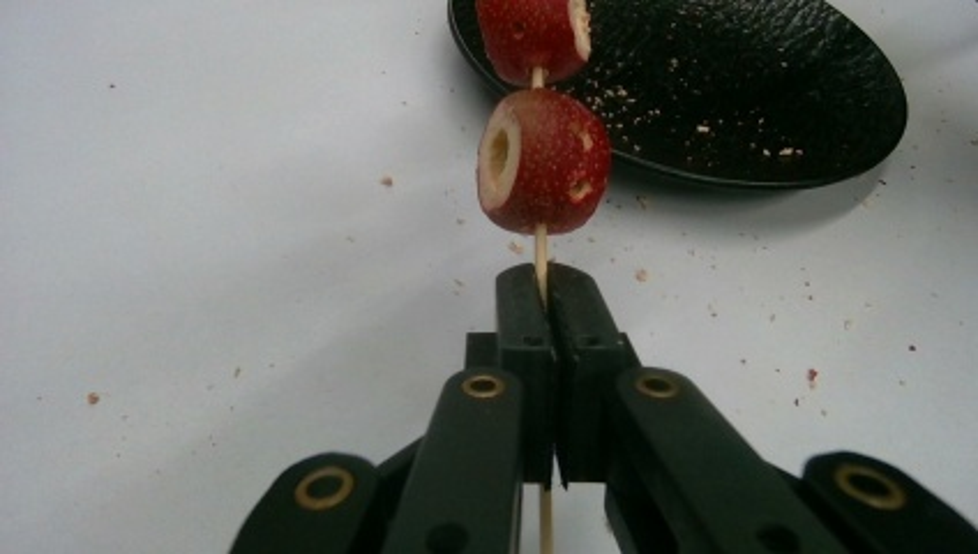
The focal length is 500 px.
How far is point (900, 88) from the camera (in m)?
0.222
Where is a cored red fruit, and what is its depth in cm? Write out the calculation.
Location: (545, 146)
Edge pixels: (544, 88), (544, 225)
Span in pixels = 225 - 88 = 137 px
True span ≈ 2.5 cm
Depth = focal length * true span / span in pixels = 500 * 2.5 / 137 = 9.1 cm
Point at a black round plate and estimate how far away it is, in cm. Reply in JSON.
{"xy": [741, 91], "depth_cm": 23.1}
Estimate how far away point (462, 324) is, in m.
0.154
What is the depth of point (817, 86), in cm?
23.4
